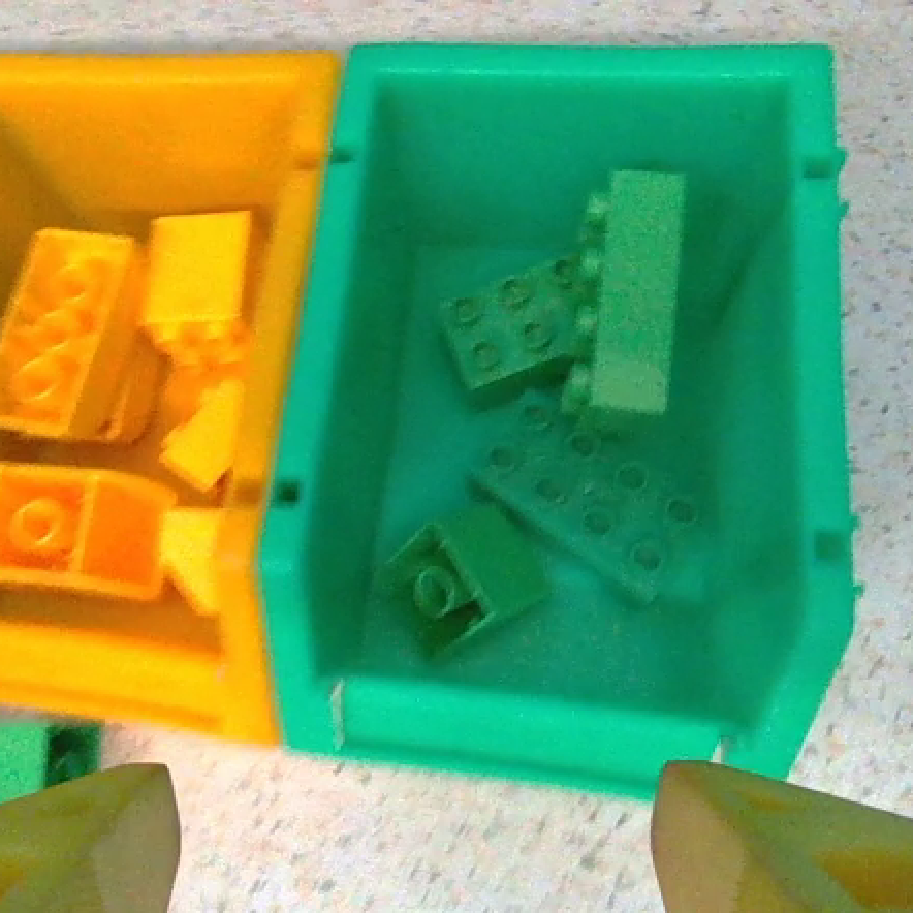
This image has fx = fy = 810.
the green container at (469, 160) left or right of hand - Right.
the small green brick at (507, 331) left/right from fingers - 3.0 cm to the right.
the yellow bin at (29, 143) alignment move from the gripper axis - 11.7 cm to the left and 6.3 cm up.
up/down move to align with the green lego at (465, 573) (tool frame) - 3.9 cm down.
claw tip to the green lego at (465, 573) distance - 12.3 cm.
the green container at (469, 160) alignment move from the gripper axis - 1.7 cm to the right and 5.8 cm up.
